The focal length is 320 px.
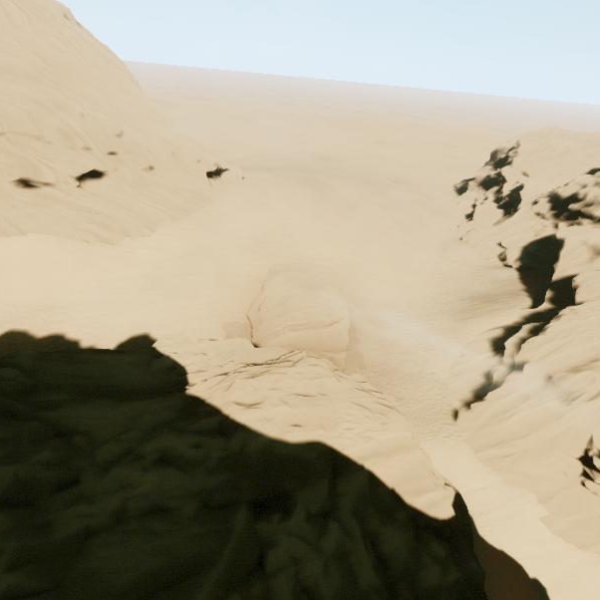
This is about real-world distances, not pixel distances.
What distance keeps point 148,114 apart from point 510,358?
45.0 m

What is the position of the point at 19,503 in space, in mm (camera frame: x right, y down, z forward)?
(-7764, 5642, 8735)

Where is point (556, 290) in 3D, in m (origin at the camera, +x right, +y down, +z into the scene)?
(26.41, -0.97, 32.91)

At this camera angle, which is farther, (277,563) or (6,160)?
(6,160)

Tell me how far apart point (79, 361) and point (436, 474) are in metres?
17.3

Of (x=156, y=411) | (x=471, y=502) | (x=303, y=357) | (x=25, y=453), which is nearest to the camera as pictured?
(x=25, y=453)

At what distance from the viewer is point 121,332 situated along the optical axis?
2683cm

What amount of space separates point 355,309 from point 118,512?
26.8 meters

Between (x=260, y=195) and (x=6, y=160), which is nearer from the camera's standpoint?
(x=6, y=160)

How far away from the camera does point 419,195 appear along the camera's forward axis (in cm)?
6635

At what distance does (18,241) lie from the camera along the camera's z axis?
1109 inches

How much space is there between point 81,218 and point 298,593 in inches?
1349

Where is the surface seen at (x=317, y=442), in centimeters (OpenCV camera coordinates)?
(61, 495, 1106)

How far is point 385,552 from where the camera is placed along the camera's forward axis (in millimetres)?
9824

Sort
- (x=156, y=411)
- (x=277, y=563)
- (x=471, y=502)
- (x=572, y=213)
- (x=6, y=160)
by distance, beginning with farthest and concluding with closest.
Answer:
(x=572, y=213) → (x=6, y=160) → (x=471, y=502) → (x=156, y=411) → (x=277, y=563)

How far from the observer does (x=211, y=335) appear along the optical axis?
27738 millimetres

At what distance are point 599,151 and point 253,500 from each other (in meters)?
72.5

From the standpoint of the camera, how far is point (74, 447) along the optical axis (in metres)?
10.7

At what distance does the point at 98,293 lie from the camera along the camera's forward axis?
28924mm

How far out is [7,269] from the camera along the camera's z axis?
90.4 feet

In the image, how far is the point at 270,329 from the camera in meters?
25.7

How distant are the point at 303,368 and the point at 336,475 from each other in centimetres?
432

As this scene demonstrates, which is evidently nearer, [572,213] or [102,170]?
[102,170]
